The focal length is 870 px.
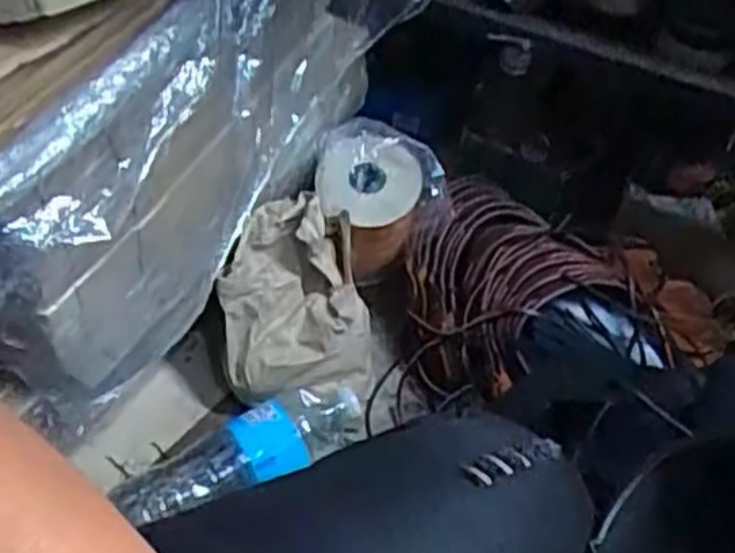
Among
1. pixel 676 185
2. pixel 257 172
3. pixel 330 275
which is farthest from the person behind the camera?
pixel 676 185

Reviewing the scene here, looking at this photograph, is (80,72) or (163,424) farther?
(163,424)

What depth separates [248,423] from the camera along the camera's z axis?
77.5cm

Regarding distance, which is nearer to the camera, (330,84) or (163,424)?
(330,84)

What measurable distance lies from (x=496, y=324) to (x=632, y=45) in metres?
0.278

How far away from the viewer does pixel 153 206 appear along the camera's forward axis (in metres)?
0.616

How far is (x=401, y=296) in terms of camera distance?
0.941 metres

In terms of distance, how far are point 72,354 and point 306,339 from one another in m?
0.260

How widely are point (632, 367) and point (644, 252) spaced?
0.362 feet

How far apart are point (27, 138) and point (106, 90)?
0.177ft

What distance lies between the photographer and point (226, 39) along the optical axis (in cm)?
59.6

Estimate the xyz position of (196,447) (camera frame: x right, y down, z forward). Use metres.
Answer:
(-0.156, 0.157, 0.783)

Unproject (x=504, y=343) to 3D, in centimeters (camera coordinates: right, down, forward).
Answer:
(12.8, 6.3, 83.3)

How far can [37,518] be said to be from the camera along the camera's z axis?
0.742 feet

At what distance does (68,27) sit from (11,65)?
0.040 metres

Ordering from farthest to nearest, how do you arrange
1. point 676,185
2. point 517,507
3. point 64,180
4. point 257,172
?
point 676,185
point 257,172
point 64,180
point 517,507

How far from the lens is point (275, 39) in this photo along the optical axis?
650 millimetres

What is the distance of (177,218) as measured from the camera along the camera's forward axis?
2.152ft

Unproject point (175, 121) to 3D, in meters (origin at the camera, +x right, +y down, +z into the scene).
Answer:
(-0.121, -0.097, 0.543)

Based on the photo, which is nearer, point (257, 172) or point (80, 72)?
point (80, 72)

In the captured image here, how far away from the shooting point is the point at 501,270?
2.765 ft

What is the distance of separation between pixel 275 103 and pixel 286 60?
37 millimetres

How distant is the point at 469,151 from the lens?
92.8 centimetres
